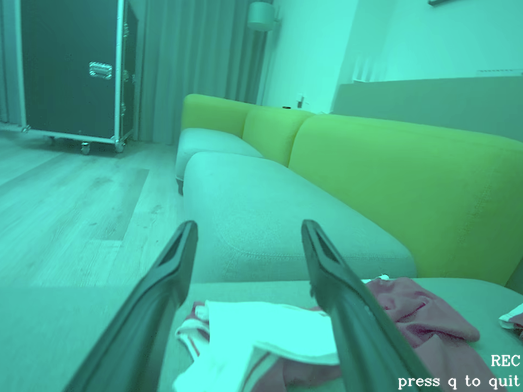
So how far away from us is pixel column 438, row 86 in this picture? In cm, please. ~113 centimeters
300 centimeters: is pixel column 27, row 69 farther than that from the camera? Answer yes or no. No
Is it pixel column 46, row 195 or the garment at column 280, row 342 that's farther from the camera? Pixel column 46, row 195
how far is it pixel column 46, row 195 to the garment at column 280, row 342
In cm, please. ~159 centimeters
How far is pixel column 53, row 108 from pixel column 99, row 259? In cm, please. ~173 centimeters
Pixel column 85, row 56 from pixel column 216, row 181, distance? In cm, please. ~183 centimeters
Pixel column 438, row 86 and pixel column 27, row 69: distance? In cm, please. ~260 centimeters
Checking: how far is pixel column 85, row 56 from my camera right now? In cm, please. ~194 centimeters
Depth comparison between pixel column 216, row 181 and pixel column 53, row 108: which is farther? Pixel column 53, row 108
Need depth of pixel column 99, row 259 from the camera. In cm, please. ~94 centimeters
